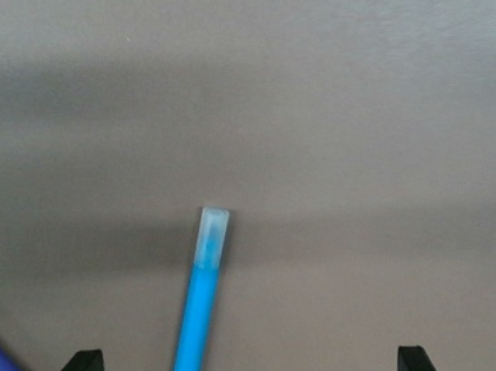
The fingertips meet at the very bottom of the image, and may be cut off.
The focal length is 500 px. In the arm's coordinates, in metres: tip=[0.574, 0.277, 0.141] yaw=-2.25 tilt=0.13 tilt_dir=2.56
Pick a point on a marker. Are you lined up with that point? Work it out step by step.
Marker: at (199, 308)
Where the gripper would land: (260, 218)
Offset right in the image ~ -0.038 m
Offset up in the image ~ -0.054 m
Image right, in the arm's axes = (cos(yaw), sin(yaw)) = (cos(-2.25), sin(-2.25)) = (-0.628, -0.778)
Image up, in the arm's axes = (-sin(yaw), cos(yaw)) = (0.778, -0.628)
Move = offset right * image right + offset up * image up = -0.038 * (-0.628, -0.778) + (-0.054) * (0.778, -0.628) = (-0.018, 0.063) m
Target = tip + move = (0.574, 0.277) + (-0.018, 0.063) = (0.556, 0.340) m
Distance to move = sqrt((-0.018)**2 + 0.063**2) = 0.066 m
Lined up (within 0.02 m)? 0.066 >= 0.02, so no
